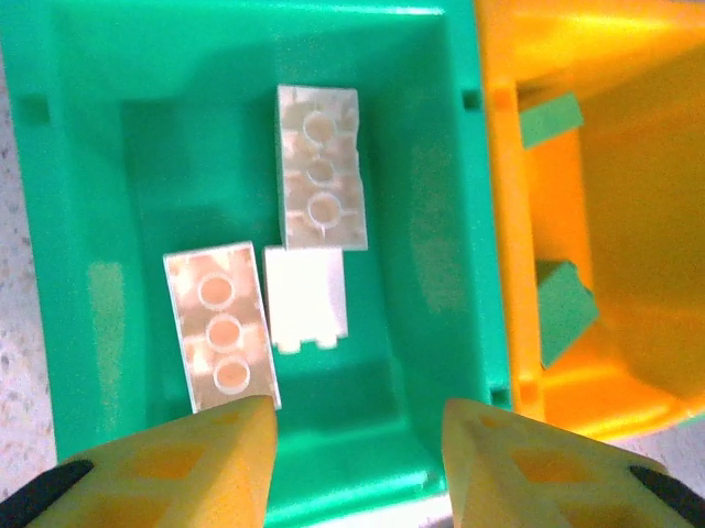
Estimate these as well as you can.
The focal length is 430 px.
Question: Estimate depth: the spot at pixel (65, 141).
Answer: roughly 10.0 cm

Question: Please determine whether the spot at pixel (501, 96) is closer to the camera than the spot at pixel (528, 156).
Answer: yes

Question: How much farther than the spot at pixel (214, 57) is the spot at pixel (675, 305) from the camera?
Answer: roughly 5.2 cm

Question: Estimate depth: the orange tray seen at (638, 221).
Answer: roughly 19.7 cm

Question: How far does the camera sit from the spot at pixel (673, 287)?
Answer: roughly 18.6 cm

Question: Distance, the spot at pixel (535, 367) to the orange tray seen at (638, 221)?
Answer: roughly 11.5 cm

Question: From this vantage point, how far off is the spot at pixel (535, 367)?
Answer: roughly 12.9 cm

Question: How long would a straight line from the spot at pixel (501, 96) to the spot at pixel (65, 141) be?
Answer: roughly 11.6 cm

